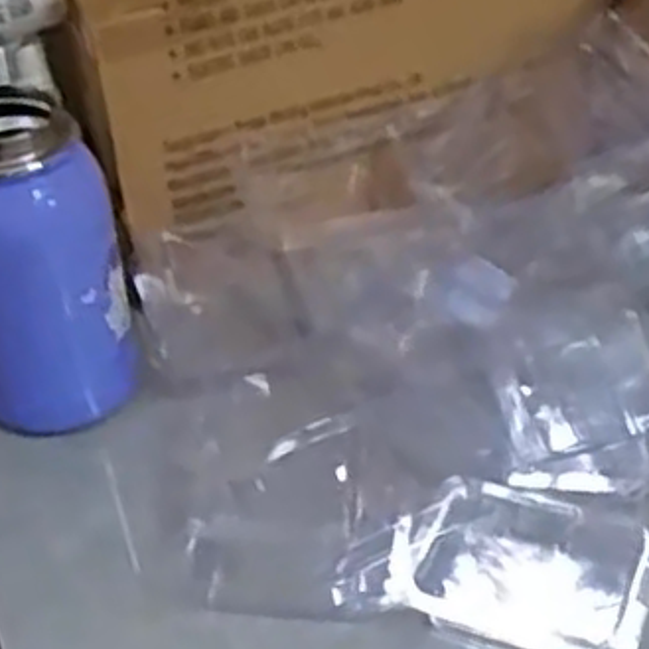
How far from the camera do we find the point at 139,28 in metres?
0.562

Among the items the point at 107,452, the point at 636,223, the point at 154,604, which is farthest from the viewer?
the point at 636,223

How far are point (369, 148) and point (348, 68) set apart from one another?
0.151 feet

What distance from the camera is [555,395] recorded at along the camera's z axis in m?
0.512

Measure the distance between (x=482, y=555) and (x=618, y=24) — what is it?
28.2cm

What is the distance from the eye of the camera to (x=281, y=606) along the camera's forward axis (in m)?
0.475

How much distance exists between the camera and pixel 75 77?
59.9 centimetres

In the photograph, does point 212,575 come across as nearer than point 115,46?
Yes

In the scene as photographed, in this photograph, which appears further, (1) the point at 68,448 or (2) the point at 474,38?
(2) the point at 474,38

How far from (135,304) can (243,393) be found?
6.8 cm

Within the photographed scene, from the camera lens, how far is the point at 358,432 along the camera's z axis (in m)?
0.508

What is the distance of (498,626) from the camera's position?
46.3 centimetres

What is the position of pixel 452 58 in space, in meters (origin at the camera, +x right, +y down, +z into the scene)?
(0.066, -0.136, 0.640)

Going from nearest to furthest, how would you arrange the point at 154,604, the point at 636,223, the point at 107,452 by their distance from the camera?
1. the point at 154,604
2. the point at 107,452
3. the point at 636,223

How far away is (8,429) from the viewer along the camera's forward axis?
57.4 cm

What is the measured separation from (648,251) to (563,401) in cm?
13.9

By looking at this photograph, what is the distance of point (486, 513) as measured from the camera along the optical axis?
0.488m

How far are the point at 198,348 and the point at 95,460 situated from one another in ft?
0.234

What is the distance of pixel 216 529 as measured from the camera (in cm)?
50.2

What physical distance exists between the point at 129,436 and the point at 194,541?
0.260 ft

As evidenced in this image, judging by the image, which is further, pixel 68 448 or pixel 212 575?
pixel 68 448

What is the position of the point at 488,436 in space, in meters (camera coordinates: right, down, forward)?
(0.069, 0.047, 0.513)

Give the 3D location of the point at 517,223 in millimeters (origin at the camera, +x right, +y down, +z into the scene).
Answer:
(102, -52, 650)
